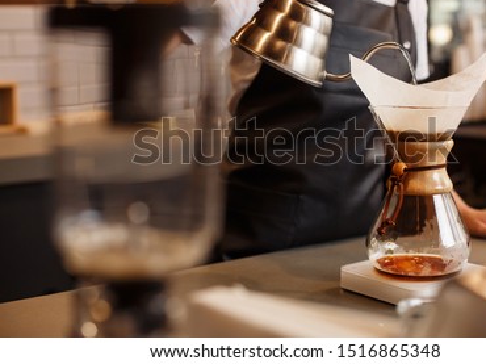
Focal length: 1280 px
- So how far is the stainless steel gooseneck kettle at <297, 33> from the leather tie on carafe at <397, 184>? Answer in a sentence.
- The actual distance between the stainless steel gooseneck kettle at <297, 33> and the leather tie on carafe at <397, 184> is close to 22cm.
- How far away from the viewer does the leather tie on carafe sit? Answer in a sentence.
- The distance between the lens and the leather tie on carafe is 148cm.
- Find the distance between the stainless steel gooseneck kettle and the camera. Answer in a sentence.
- Looking through the camera, the stainless steel gooseneck kettle is about 152cm away.
